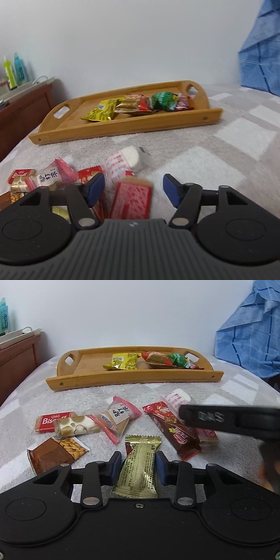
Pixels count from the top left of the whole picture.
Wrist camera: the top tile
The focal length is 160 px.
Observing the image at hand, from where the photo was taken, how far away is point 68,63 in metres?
0.609

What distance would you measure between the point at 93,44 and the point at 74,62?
123mm

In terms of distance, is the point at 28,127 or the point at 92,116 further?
the point at 28,127

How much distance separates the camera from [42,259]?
1.30 inches

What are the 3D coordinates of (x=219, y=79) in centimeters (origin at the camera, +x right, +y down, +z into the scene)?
(33.1, -24.7, 57.1)

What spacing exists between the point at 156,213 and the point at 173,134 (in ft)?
0.451

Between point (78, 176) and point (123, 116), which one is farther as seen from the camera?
point (123, 116)

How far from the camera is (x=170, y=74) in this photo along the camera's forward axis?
0.596 m

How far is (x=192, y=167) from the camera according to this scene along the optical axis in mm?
183

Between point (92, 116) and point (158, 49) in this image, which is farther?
point (158, 49)

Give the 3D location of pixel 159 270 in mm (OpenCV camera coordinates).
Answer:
(6, 37, 35)

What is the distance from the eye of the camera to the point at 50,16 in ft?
1.571

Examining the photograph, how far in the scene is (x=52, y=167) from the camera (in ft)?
0.613

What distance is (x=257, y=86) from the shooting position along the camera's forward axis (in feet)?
1.411

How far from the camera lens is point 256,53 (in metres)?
0.452

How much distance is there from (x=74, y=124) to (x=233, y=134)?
31.6 cm

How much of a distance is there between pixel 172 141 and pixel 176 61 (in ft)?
1.516
